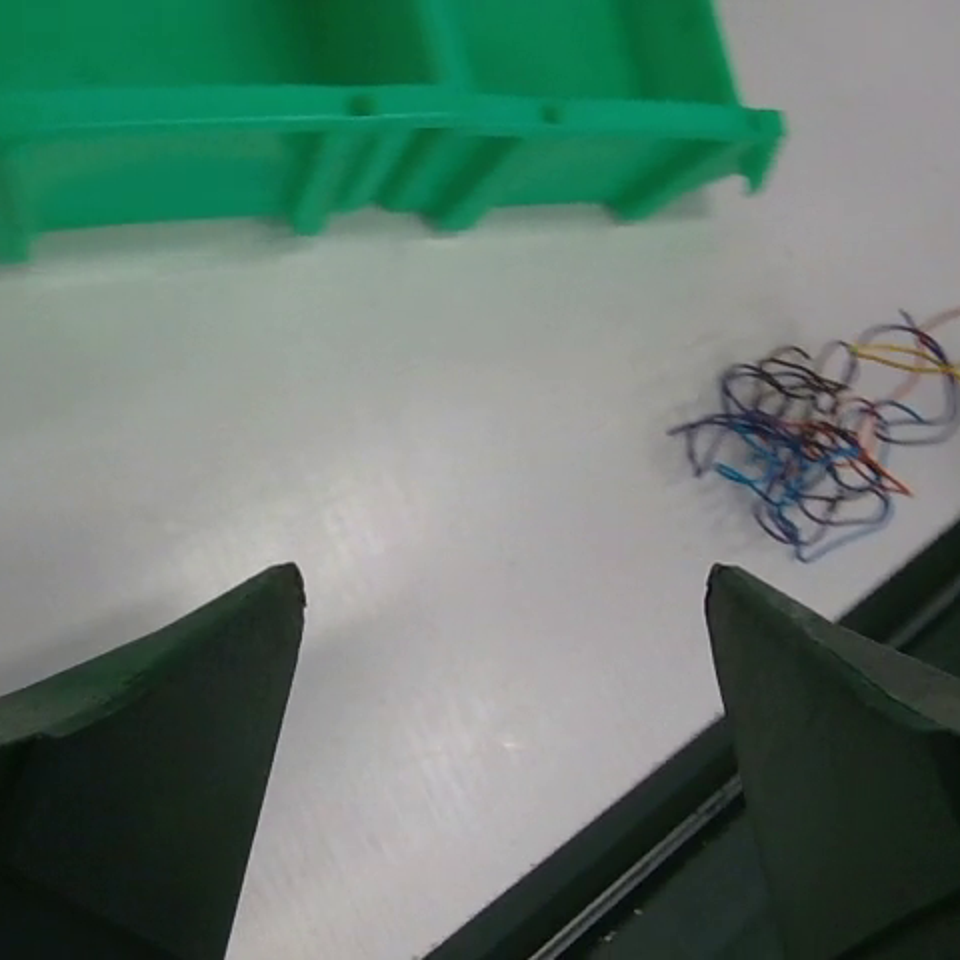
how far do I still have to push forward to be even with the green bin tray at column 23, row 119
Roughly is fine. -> Roughly 3 in.
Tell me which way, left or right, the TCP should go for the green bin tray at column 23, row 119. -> Left.
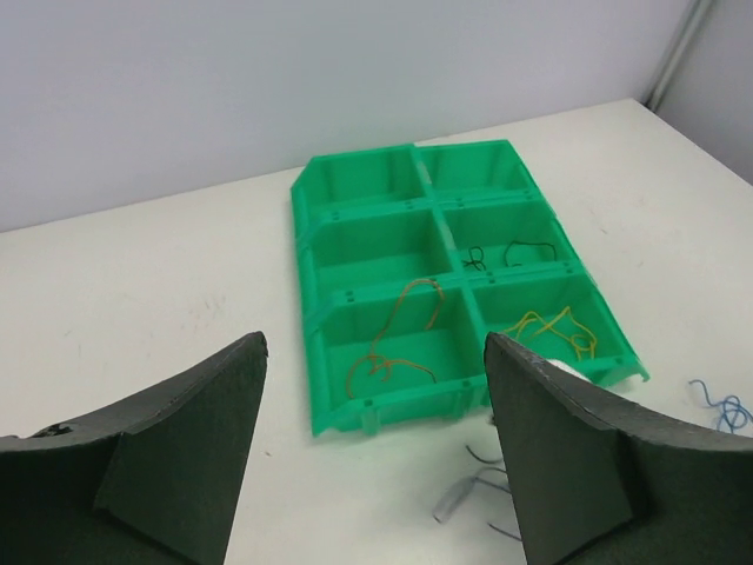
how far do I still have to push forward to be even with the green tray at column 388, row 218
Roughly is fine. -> Roughly 13 in.
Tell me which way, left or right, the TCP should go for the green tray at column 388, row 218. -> Right.
